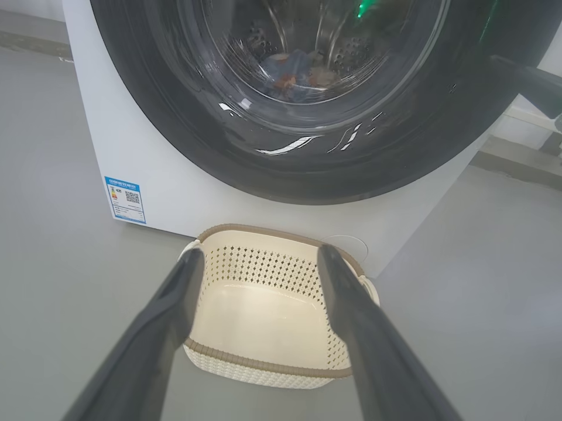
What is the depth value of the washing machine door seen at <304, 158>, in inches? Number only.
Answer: 15.3
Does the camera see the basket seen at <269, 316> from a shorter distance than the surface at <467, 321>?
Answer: yes
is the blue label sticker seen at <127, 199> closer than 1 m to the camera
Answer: yes
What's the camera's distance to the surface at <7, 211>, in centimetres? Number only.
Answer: 54.9
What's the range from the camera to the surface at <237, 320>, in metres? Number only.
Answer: 0.502
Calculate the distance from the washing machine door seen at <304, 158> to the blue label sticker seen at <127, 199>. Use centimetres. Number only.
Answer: 35.8
